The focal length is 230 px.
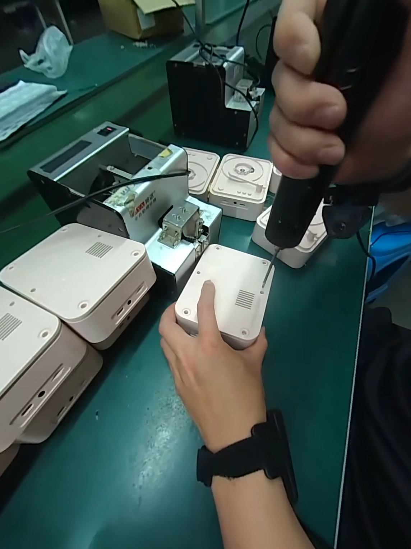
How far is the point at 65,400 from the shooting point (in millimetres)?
239

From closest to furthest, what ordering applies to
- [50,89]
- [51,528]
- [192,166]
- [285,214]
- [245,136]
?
1. [285,214]
2. [51,528]
3. [192,166]
4. [245,136]
5. [50,89]

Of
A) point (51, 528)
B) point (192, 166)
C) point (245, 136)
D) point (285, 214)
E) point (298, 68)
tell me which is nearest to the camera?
point (298, 68)

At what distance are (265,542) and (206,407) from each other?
0.296 ft

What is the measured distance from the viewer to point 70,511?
0.719ft

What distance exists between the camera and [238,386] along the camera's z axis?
20.6cm

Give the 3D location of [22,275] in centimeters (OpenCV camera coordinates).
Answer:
(-17.7, 0.1, 22.7)

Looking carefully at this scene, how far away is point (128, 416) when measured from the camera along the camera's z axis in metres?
0.26

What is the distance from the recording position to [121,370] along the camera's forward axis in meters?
0.28

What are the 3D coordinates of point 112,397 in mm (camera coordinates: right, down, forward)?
(-106, 140, 267)

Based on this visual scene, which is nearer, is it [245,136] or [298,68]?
[298,68]

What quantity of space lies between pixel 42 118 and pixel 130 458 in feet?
2.77

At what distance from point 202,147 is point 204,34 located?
3.865ft

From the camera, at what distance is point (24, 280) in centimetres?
22.3

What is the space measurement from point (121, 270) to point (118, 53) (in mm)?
1175

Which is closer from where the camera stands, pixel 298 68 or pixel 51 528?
pixel 298 68

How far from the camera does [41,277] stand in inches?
8.75

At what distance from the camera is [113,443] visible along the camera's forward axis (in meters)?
0.25

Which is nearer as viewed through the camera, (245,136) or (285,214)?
(285,214)

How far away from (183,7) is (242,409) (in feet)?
4.74

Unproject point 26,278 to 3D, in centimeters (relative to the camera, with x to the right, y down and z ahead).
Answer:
(-17.1, 0.4, 22.4)

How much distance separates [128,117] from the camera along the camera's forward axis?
0.73 meters
